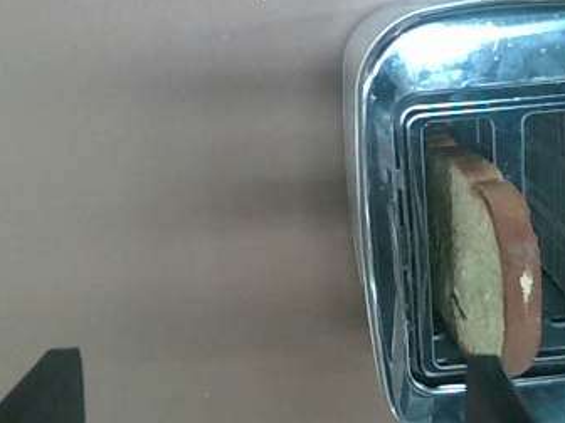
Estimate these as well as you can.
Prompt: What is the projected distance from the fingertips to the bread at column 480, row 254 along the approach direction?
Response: 15.3 centimetres

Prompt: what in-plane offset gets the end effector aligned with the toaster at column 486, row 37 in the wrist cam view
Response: right: 9.3 centimetres, then up: 8.7 centimetres

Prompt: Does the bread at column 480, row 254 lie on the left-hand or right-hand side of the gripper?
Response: right

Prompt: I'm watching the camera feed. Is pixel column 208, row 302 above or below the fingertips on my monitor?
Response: above

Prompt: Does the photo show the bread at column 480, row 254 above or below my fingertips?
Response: above

